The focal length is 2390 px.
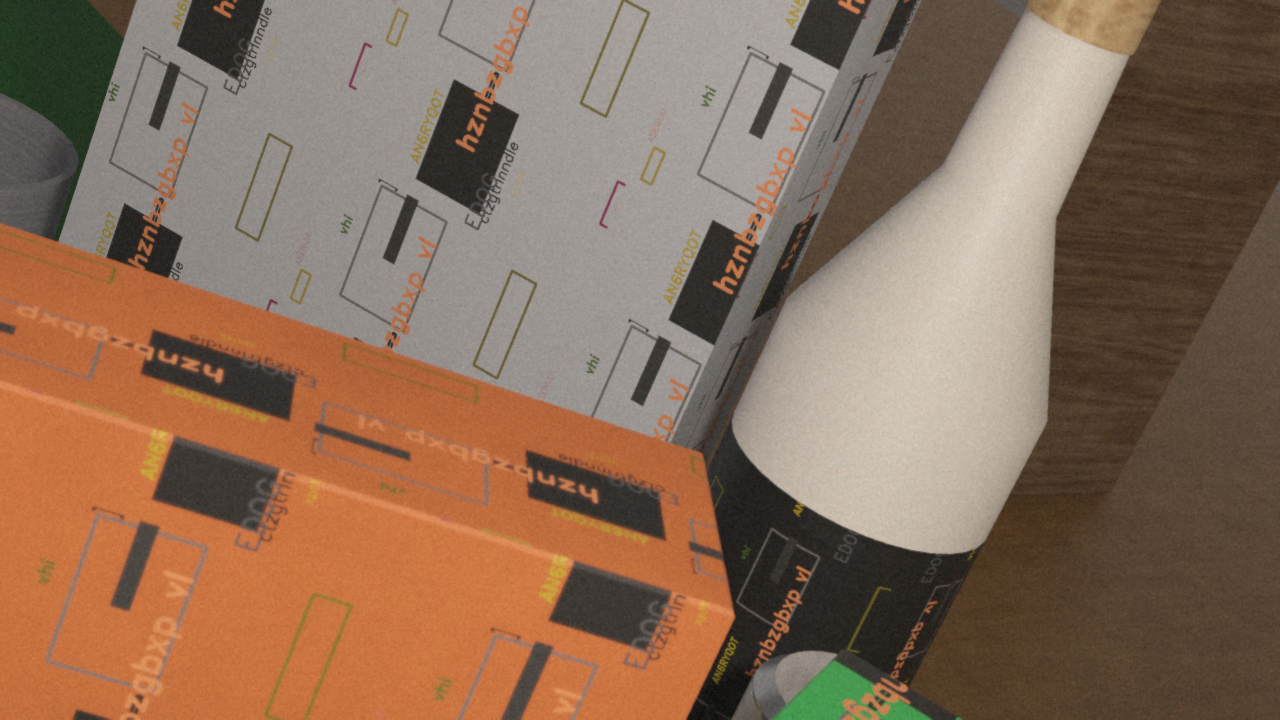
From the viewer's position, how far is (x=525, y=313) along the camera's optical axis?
2.187 feet

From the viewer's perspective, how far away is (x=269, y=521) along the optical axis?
393mm

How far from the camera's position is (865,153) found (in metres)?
4.406

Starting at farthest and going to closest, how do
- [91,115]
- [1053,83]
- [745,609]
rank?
[91,115] → [745,609] → [1053,83]

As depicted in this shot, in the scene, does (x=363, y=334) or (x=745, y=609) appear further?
(x=363, y=334)

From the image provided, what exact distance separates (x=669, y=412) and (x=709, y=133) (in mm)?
79

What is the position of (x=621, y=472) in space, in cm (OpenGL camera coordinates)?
(-0.3, -2.1, -43.8)

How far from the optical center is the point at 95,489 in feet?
1.275

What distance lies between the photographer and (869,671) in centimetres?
51.1

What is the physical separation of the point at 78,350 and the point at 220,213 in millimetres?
303

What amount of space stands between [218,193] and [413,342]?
74 millimetres

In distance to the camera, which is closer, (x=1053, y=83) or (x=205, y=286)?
(x=1053, y=83)

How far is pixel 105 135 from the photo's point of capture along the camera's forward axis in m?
0.706

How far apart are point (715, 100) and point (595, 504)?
23.0 cm

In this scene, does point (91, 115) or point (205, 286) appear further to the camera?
point (91, 115)

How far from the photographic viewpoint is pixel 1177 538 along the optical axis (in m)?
3.326

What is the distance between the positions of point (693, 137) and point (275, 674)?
0.266m

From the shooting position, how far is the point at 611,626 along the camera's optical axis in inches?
16.01

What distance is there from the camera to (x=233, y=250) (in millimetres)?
699

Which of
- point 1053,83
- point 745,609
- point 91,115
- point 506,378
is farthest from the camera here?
point 91,115

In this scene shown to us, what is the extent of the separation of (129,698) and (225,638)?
20mm

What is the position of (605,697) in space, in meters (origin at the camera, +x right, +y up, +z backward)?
(-0.006, -0.058, -0.413)

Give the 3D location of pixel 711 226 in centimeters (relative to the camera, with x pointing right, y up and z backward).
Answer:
(1.9, 3.6, -63.9)
